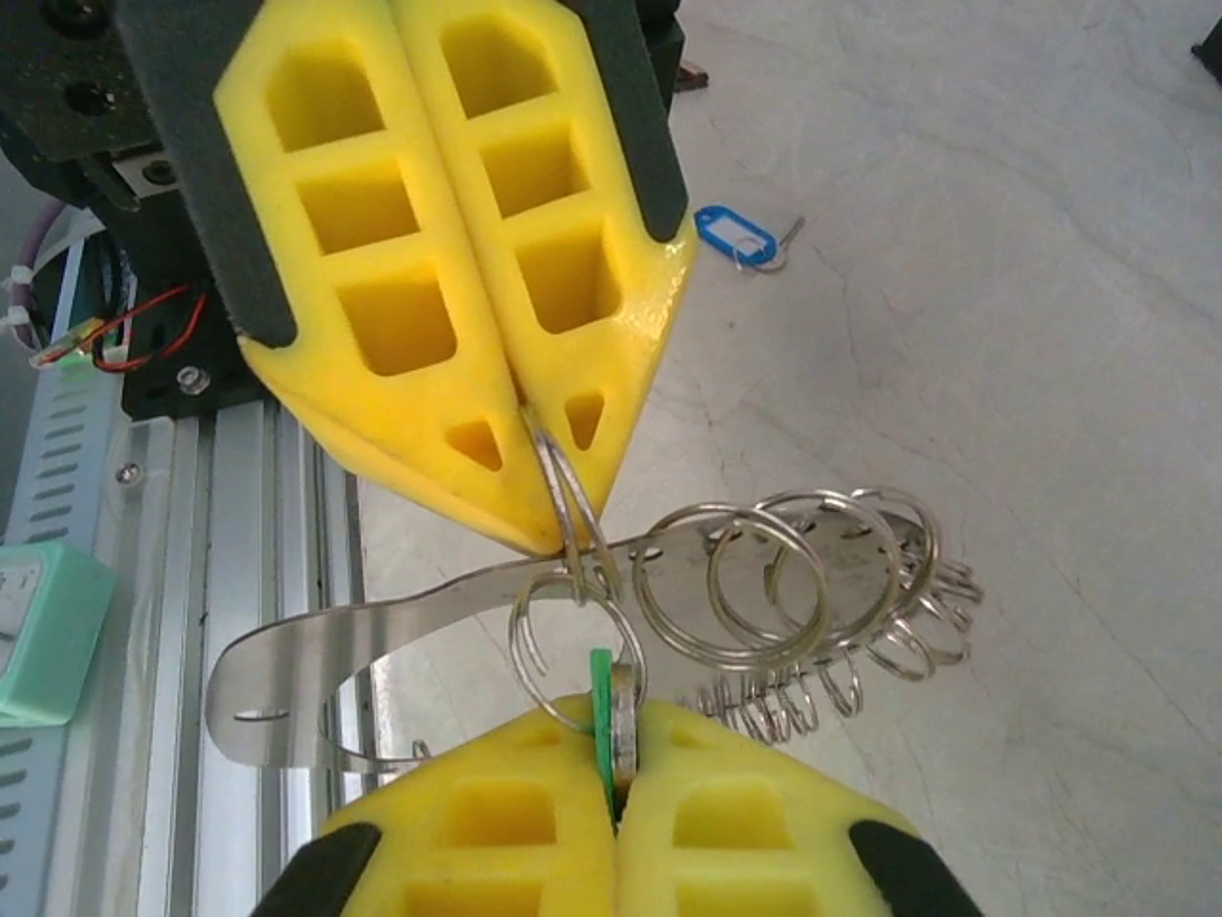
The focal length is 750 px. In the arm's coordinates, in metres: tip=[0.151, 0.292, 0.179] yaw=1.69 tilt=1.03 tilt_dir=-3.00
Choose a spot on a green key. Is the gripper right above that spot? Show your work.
Green key: at (602, 709)
Spot straight below the gripper: (637, 861)
Offset right in the image ≈ -0.001 m
Offset up in the image ≈ 0.001 m
Image right, in the arm's axes = (cos(yaw), sin(yaw)) = (cos(1.69), sin(1.69)) = (-0.119, 0.993)
Image up, in the arm's axes = (-sin(yaw), cos(yaw)) = (-0.993, -0.119)
Move = offset right * image right + offset up * image up = -0.001 * (-0.119, 0.993) + 0.001 * (-0.993, -0.119) = (-0.001, -0.001) m
Goal = tip + move = (0.151, 0.292) + (-0.001, -0.001) = (0.150, 0.291) m
Length of the move = sqrt((-0.001)^2 + (-0.001)^2) = 0.001 m
Lined up (within 0.02 m)? 0.001 < 0.02, so yes
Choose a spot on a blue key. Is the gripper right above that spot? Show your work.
Blue key: at (736, 234)
Spot straight below the gripper: (637, 861)
Offset right in the image ≈ 0.056 m
Offset up in the image ≈ 0.273 m
Image right, in the arm's axes = (cos(yaw), sin(yaw)) = (cos(1.69), sin(1.69)) = (-0.119, 0.993)
Image up, in the arm's axes = (-sin(yaw), cos(yaw)) = (-0.993, -0.119)
Move = offset right * image right + offset up * image up = 0.056 * (-0.119, 0.993) + 0.273 * (-0.993, -0.119) = (-0.278, 0.023) m
Goal = tip + move = (0.151, 0.292) + (-0.278, 0.023) = (-0.127, 0.315) m
Length of the move = sqrt((-0.278)^2 + 0.023^2) = 0.279 m
Lined up (within 0.02 m)? 0.279 >= 0.02, so no
